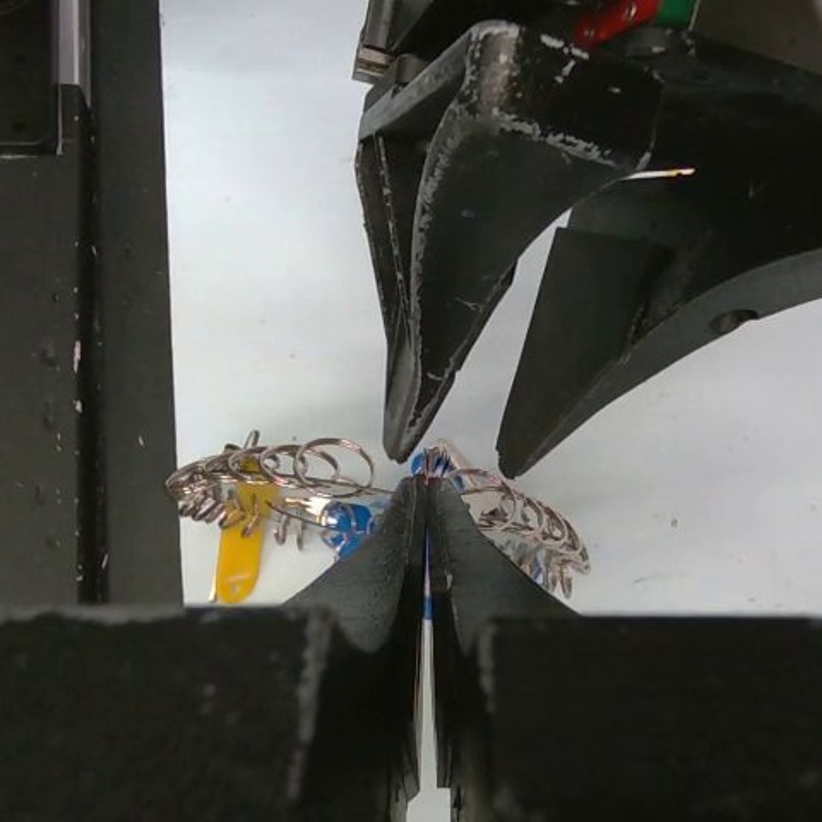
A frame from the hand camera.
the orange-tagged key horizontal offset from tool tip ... 87 mm left
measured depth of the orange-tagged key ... 308 mm
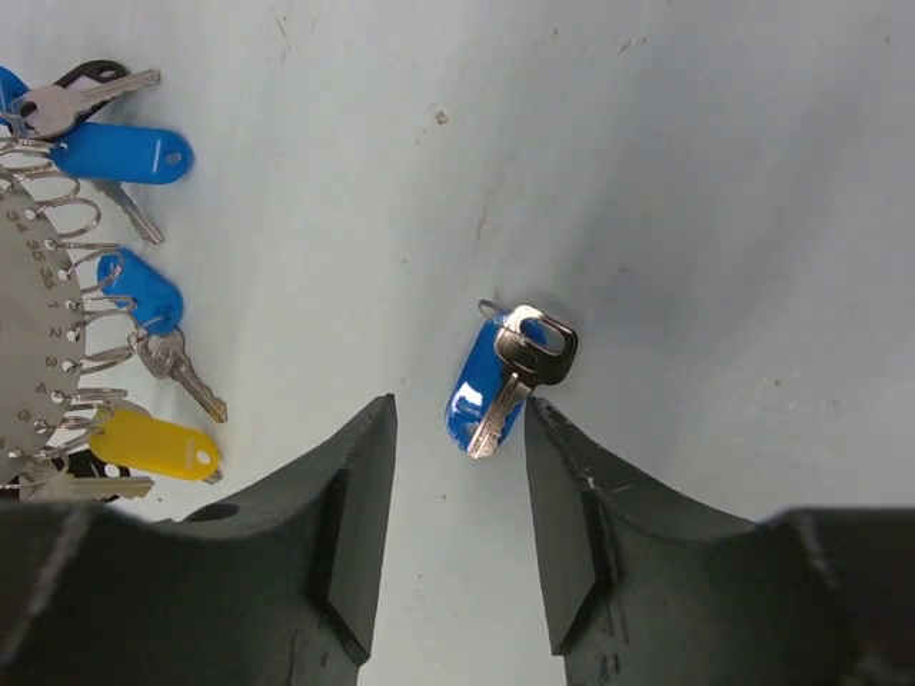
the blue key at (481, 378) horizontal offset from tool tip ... 7 mm right
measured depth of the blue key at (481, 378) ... 178 mm
